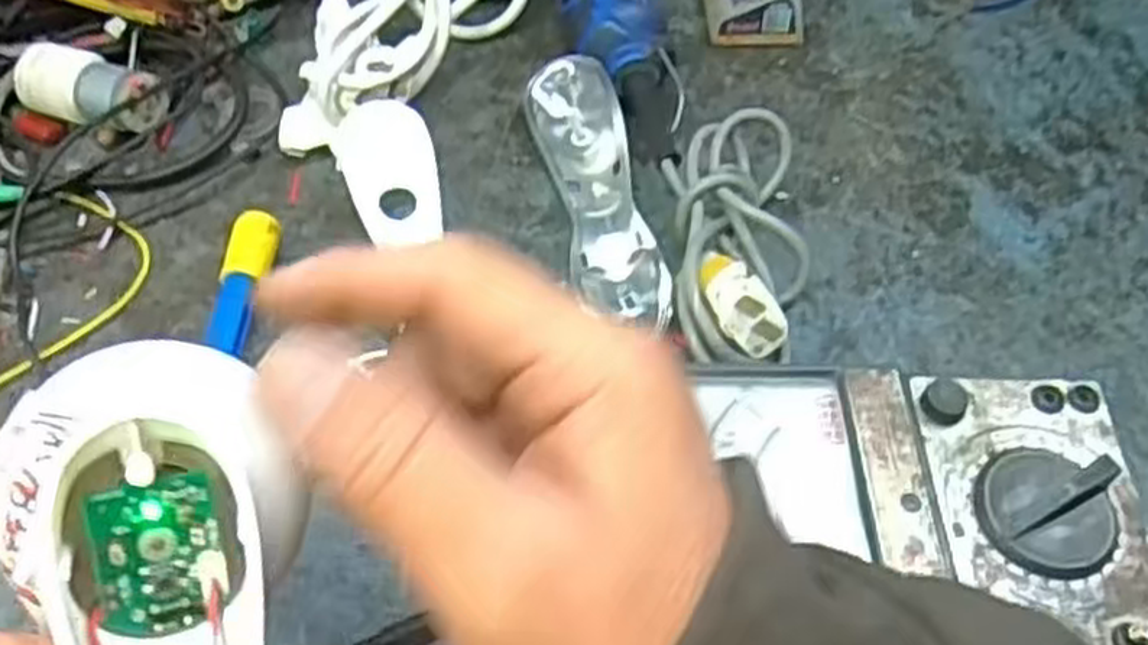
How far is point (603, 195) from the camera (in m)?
0.470
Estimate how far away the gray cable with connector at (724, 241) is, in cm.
45.3
